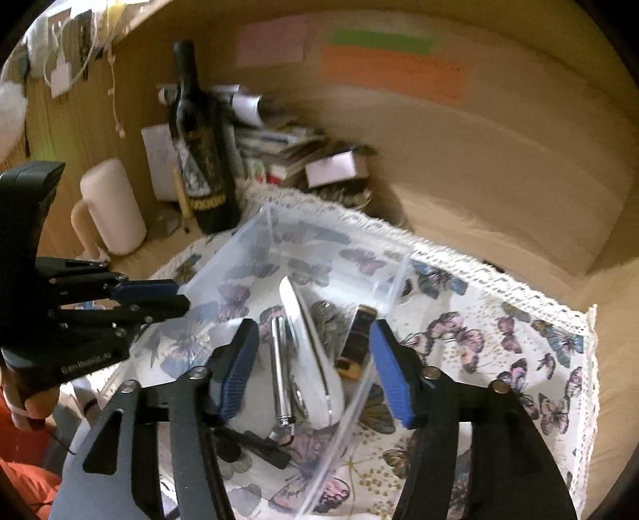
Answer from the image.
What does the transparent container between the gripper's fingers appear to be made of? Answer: Clear plastic
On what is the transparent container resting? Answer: A butterfly-patterned cloth
Which is at less depth: the metal pen-like rod at (278, 372) or the cream mug at (112, 208)? Answer: the metal pen-like rod
The dark wine bottle at (202, 152) — depth? Measure in inches. Answer: 10.4 inches
What is the distance between point (316, 181) and the cream mug at (112, 208), measured point to point? Measure in inches. Answer: 12.3 inches
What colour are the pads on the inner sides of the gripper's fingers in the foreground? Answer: Blue
dist the dark wine bottle at (202, 152) to the metal pen-like rod at (278, 372)? Measure in inches. Answer: 10.5 inches
